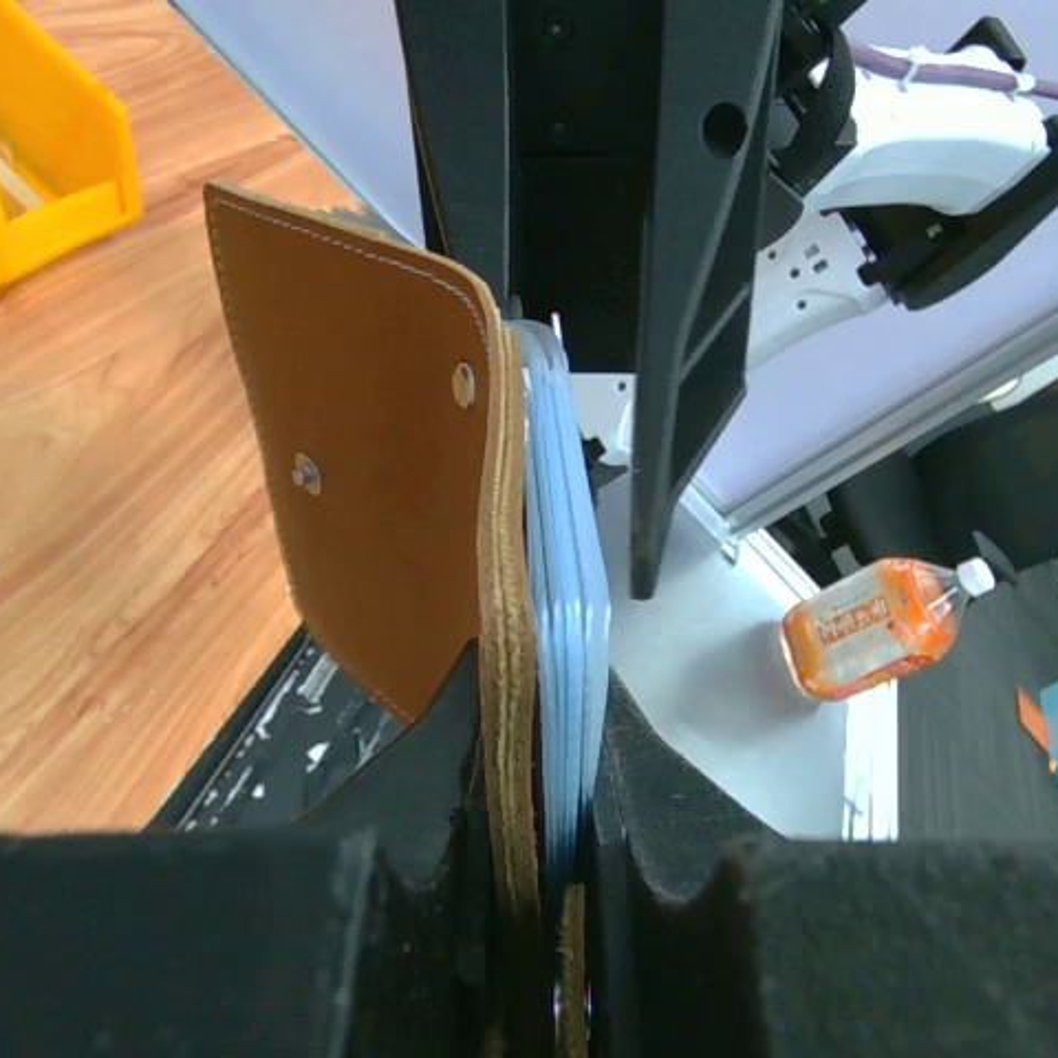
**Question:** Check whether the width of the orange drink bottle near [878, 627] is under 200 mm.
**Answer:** Yep

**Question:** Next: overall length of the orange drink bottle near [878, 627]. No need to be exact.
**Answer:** Roughly 20 cm

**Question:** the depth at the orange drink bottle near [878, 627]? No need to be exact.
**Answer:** Roughly 87 cm

